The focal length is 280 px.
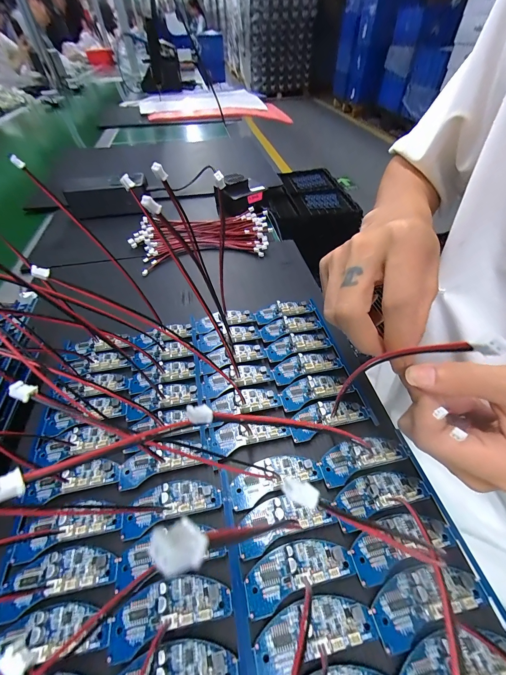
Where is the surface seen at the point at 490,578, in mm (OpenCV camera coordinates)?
(230, 233, 275)

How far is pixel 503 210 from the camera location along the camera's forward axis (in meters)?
0.209

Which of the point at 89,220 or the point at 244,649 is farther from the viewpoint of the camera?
the point at 89,220

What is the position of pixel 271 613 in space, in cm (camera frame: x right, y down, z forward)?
(1.0, 14.9, 15.3)

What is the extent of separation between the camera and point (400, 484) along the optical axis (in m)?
0.193

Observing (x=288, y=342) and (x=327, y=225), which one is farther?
(x=327, y=225)

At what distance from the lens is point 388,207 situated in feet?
0.804

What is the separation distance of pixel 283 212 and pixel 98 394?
1.266 meters

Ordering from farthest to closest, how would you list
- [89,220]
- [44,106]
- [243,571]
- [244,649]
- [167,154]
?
1. [44,106]
2. [167,154]
3. [89,220]
4. [243,571]
5. [244,649]

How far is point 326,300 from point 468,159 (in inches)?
8.16

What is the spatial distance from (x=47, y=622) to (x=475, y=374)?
0.267 meters

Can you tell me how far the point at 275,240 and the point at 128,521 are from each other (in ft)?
1.241

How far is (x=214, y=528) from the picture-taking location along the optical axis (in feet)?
0.592

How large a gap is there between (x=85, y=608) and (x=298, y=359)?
21.7 cm

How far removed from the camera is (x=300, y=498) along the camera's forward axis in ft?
0.624

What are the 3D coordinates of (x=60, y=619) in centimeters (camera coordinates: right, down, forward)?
(-10.4, 15.2, 15.3)

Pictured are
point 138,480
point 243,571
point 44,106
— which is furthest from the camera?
point 44,106

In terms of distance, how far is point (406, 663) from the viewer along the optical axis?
0.140 meters

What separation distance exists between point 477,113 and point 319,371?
24.6 centimetres

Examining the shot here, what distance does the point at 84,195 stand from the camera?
0.458m

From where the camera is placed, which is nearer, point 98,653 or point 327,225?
point 98,653

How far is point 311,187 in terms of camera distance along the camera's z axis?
1434 mm

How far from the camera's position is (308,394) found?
24.4 centimetres
